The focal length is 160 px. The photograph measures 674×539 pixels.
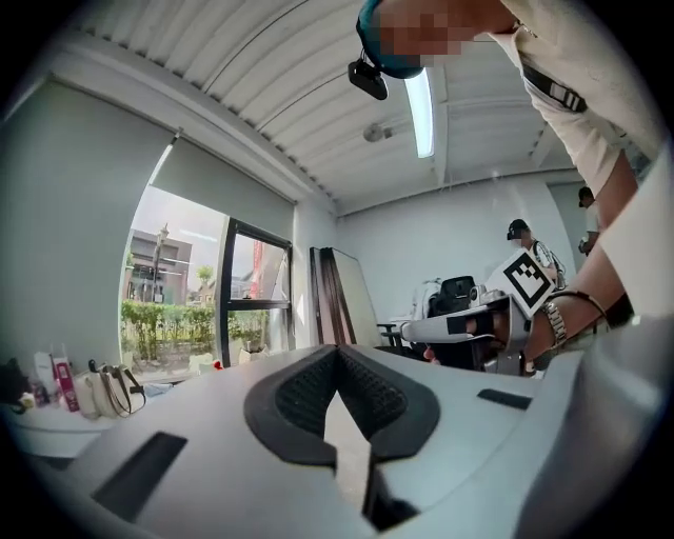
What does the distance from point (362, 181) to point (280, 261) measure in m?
1.929

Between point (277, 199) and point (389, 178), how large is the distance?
74.47 inches

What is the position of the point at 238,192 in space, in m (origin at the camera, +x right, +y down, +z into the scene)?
(-1.147, -0.894, 1.563)

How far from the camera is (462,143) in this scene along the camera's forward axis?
1.585 m

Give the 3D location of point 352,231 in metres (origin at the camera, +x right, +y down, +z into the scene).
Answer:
(0.289, -0.756, 3.089)

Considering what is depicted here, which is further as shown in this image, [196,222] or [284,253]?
[284,253]

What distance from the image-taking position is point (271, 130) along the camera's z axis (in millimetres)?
1468

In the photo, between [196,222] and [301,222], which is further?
[301,222]

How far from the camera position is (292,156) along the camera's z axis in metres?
1.918

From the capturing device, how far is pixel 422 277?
2371mm

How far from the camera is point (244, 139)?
4.360ft

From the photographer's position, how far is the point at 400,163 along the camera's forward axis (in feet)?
7.023

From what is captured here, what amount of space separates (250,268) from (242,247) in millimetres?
258

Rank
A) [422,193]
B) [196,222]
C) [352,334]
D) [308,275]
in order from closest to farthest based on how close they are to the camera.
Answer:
[196,222], [352,334], [308,275], [422,193]

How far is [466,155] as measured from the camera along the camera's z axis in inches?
69.91

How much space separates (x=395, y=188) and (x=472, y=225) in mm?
1509

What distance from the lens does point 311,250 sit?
88.52 inches

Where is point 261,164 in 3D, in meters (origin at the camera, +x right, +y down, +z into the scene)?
(-0.925, -1.275, 1.627)

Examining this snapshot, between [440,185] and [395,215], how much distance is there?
97.7 cm

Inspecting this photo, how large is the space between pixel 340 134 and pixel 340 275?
183.9 centimetres

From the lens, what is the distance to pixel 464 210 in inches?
86.36

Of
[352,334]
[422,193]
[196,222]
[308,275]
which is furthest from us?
[422,193]

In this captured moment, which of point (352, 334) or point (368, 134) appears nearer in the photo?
point (368, 134)
